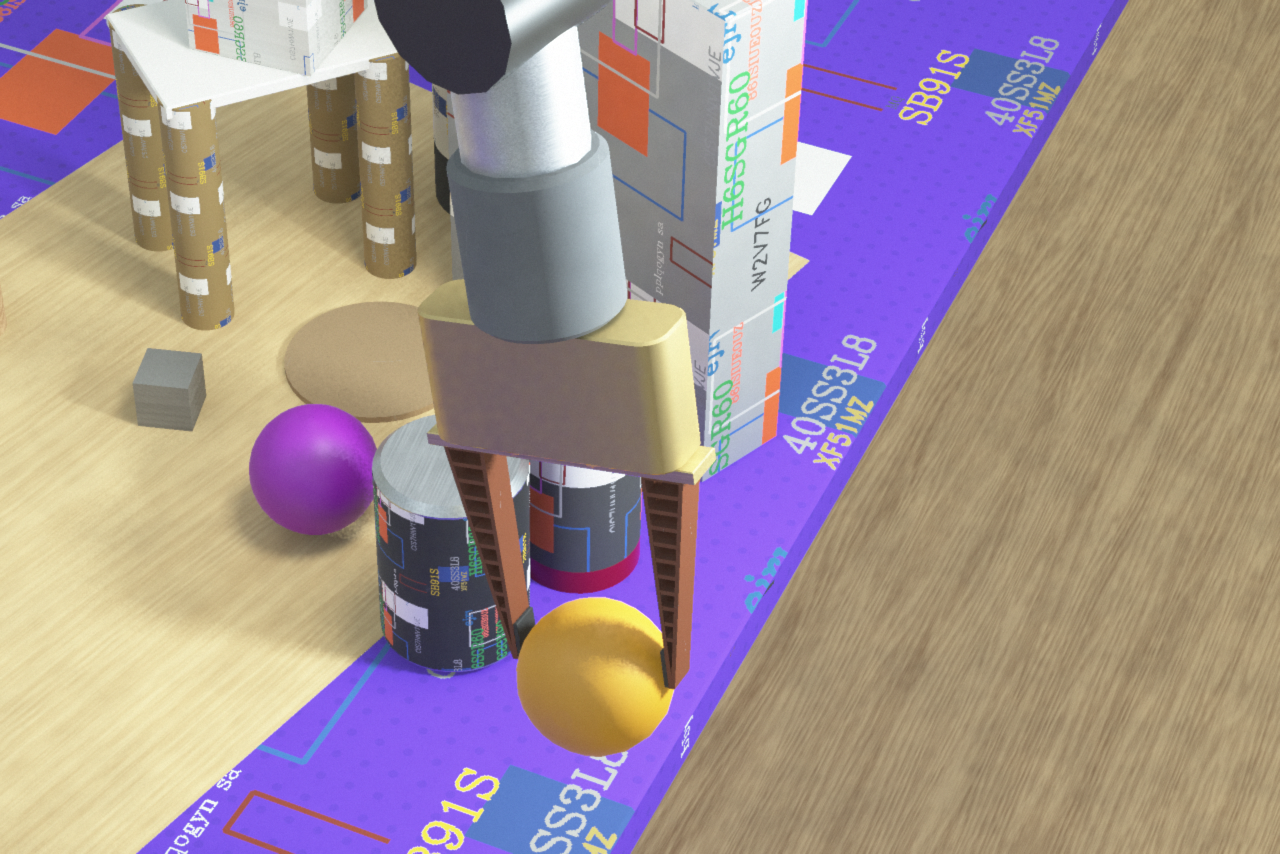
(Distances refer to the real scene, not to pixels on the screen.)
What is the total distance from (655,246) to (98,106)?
47.8 centimetres

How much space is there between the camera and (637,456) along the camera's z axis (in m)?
1.05

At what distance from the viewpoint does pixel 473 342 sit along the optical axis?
106.0 cm

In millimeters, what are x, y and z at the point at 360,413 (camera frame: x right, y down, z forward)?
(-150, -7, 1484)

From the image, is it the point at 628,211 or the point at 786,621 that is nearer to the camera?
the point at 628,211

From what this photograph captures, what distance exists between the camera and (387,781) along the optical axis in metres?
1.29

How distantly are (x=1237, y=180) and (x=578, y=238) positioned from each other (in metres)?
2.40

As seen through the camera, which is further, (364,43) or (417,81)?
(417,81)

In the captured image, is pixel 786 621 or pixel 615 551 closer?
pixel 615 551

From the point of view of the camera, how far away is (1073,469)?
2.89 m

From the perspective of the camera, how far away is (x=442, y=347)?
1.07 m

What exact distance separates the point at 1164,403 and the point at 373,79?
1653 mm

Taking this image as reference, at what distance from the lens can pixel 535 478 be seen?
1.35 metres

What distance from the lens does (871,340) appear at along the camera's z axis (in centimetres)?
154.7

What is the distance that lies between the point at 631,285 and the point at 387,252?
204mm

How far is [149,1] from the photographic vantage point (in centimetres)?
179.6

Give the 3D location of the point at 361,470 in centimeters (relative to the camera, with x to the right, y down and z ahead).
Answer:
(-14.0, 2.2, 138.4)
